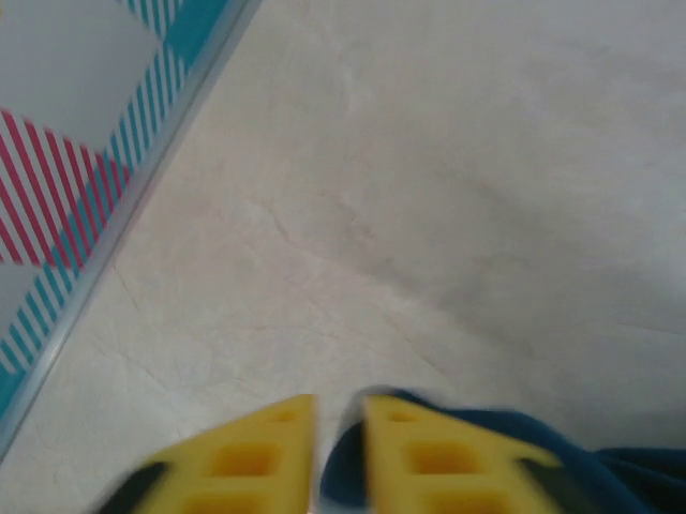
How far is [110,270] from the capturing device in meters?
0.26

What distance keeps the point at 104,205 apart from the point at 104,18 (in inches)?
4.61

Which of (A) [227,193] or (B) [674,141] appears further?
(A) [227,193]

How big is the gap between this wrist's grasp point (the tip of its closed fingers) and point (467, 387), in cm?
12.2

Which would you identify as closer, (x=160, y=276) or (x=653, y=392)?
(x=653, y=392)

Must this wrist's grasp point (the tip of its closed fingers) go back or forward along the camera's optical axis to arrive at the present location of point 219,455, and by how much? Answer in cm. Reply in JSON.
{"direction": "back", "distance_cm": 2.3}

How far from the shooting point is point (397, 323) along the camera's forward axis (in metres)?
0.21

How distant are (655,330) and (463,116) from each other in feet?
0.43

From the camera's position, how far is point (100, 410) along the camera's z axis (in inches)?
9.70

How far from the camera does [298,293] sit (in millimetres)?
223

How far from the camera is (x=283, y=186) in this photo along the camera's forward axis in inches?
9.16

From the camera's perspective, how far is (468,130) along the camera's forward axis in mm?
209

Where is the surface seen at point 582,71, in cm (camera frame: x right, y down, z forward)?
(11.7, -8.9, 19.9)

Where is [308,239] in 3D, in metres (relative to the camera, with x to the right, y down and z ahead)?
(-0.015, -0.010, 0.225)

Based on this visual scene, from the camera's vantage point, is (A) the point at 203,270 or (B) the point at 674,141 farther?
(A) the point at 203,270

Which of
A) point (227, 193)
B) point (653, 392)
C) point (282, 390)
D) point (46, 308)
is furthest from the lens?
point (46, 308)

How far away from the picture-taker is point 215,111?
0.820 ft

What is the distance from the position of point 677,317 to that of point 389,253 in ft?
0.42

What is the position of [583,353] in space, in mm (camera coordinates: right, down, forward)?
(109, 42, 185)

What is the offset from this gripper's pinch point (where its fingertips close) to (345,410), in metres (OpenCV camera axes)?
(0.004, 0.041, 0.116)

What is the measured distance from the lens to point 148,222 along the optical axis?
0.831 ft

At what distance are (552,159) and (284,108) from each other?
14.3 cm

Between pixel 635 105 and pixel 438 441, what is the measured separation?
0.20 meters

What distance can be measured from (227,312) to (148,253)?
6.5cm

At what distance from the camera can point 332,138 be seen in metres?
0.23

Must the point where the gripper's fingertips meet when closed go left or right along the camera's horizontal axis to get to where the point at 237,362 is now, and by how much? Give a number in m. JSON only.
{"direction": "left", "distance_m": 0.055}

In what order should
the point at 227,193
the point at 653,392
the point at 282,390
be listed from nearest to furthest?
1. the point at 653,392
2. the point at 282,390
3. the point at 227,193
